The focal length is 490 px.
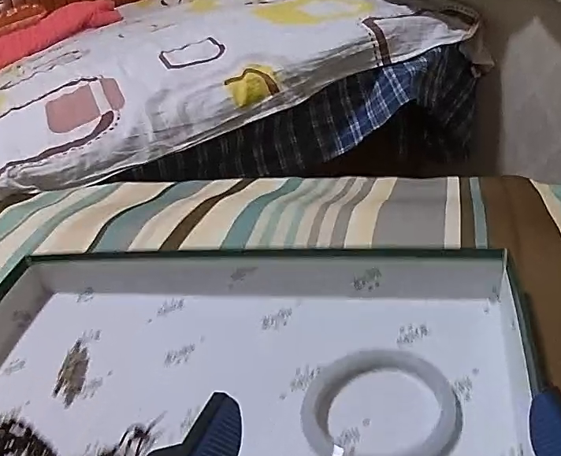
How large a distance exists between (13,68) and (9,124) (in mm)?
1043

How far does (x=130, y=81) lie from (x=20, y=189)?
0.269 m

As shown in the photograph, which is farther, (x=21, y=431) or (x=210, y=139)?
(x=210, y=139)

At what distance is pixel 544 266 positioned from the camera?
0.834 feet

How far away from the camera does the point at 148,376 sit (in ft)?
0.833

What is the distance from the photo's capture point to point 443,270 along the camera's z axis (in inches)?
9.77

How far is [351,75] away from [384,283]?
1.940 feet

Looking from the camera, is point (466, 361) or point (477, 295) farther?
point (477, 295)

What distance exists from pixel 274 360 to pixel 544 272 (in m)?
0.163

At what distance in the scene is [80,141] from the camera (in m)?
0.660

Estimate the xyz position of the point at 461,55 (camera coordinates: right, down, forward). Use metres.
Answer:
(0.331, -0.340, 0.841)

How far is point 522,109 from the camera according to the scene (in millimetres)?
834

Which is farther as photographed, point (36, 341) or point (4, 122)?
point (4, 122)

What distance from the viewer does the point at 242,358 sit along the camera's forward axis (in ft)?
0.830

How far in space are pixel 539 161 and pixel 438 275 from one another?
747mm

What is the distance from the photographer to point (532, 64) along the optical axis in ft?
2.513

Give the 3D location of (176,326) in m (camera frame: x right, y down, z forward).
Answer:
(-0.064, 0.058, 0.284)

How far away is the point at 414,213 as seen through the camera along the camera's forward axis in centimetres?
32.7

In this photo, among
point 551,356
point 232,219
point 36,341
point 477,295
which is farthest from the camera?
point 232,219

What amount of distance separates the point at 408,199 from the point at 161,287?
19.3 centimetres

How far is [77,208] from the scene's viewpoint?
472mm

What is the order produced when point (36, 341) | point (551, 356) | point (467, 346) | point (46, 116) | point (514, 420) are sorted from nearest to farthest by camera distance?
point (514, 420), point (551, 356), point (467, 346), point (36, 341), point (46, 116)

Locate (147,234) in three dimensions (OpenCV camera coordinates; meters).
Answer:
(-0.106, 0.003, 0.376)
